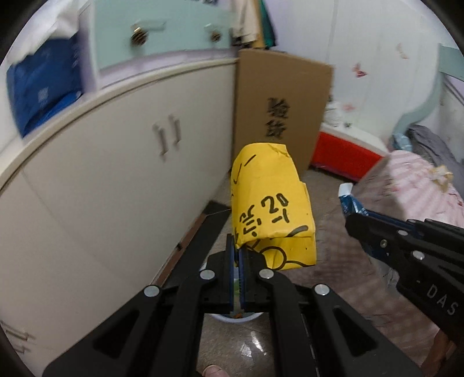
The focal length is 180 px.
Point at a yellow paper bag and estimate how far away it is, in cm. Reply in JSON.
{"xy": [273, 220], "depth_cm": 9.5}
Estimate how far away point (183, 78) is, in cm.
44.6
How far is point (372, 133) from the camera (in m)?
1.154
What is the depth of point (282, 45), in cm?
97.4
